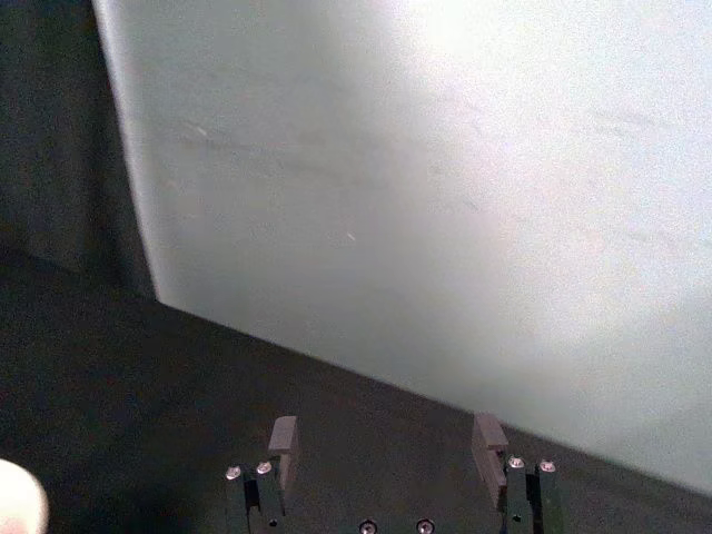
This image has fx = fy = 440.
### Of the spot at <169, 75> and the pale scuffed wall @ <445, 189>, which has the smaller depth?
Should be the pale scuffed wall @ <445, 189>.

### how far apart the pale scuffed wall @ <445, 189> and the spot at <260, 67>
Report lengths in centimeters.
Roughly 37.1 centimeters.

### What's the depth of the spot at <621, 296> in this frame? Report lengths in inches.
Depth: 24.6 inches.

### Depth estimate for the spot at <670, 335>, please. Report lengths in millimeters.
Somewhere near 618 millimeters.

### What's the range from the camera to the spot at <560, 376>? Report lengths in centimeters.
The depth is 70.7 centimeters.

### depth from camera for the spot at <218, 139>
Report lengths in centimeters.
Its depth is about 81.1 centimeters.

